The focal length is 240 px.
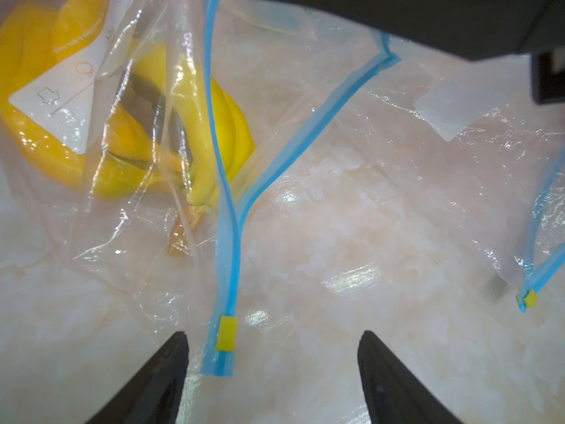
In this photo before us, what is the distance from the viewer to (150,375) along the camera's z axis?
0.229 feet

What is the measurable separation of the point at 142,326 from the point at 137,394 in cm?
13.7

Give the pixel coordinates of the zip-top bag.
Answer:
[132, 219]

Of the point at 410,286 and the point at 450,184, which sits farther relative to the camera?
the point at 450,184

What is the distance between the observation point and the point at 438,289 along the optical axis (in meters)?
0.22

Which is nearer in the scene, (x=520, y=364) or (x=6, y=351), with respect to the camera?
(x=6, y=351)

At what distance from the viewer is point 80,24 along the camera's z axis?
5.09 inches

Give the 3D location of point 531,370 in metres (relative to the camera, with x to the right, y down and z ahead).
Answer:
(0.204, 0.121, 0.203)

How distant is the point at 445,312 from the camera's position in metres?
0.21

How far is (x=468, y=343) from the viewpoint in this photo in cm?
20.5

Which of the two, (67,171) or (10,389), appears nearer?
(67,171)

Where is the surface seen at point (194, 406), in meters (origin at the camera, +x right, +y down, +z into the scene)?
(-0.061, 0.126, 0.163)

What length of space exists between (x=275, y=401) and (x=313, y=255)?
0.347 ft

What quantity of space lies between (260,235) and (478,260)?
21.1 cm

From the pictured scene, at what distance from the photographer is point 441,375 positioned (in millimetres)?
192

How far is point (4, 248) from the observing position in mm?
185

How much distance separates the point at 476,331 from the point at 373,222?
119 millimetres

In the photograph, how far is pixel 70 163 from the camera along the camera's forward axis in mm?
120
